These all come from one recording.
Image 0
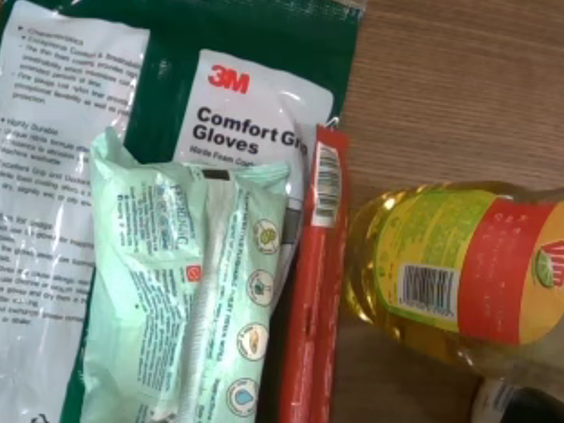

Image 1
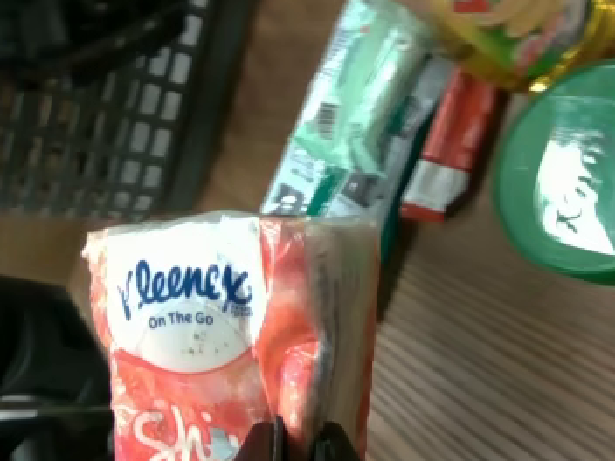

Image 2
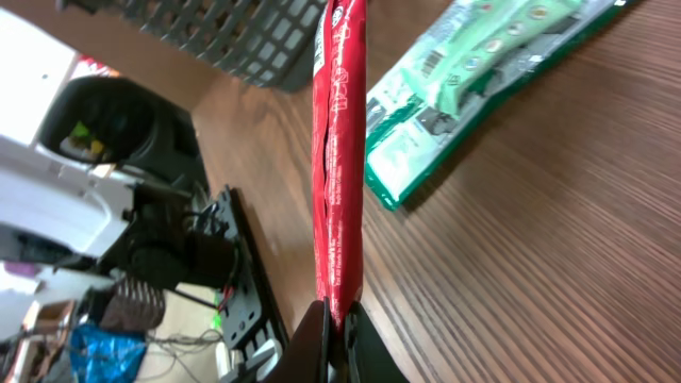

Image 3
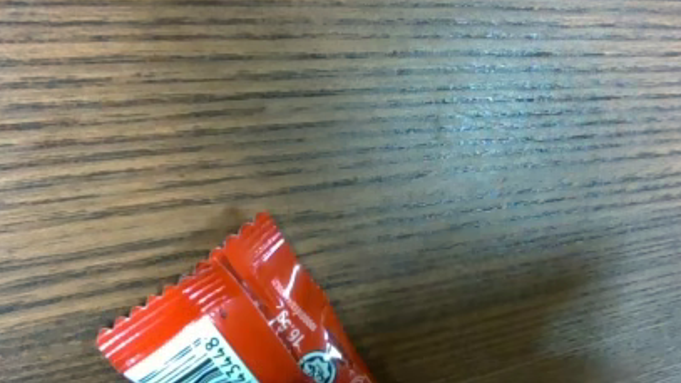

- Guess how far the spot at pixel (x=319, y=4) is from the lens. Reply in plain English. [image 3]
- From the lens, the spot at pixel (x=319, y=4) is about 90 millimetres away.
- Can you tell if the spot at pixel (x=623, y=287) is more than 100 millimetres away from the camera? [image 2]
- yes
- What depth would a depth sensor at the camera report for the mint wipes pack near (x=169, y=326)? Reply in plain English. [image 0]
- The distance from the camera to the mint wipes pack near (x=169, y=326) is 190 millimetres.
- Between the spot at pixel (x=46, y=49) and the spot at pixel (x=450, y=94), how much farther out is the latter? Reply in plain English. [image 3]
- The spot at pixel (x=450, y=94) is more remote from the camera than the spot at pixel (x=46, y=49) by 31 millimetres.
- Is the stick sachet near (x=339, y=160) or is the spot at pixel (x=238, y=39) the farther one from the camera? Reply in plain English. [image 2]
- Between the spot at pixel (x=238, y=39) and the stick sachet near (x=339, y=160), the one that lies farther from the camera is the spot at pixel (x=238, y=39).
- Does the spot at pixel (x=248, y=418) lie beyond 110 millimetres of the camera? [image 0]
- yes
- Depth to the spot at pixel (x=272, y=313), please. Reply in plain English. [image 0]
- The spot at pixel (x=272, y=313) lies at roughly 212 millimetres from the camera.
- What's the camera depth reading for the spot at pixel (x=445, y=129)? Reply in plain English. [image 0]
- The camera sees the spot at pixel (x=445, y=129) at a depth of 281 millimetres.
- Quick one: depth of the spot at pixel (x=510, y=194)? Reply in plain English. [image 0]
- The distance from the camera to the spot at pixel (x=510, y=194) is 201 millimetres.
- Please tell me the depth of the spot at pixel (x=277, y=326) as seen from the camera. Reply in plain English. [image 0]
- From where the picture was taken, the spot at pixel (x=277, y=326) is about 235 millimetres away.
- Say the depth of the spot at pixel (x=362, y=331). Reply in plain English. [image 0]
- The z-distance from the camera to the spot at pixel (x=362, y=331) is 265 millimetres.
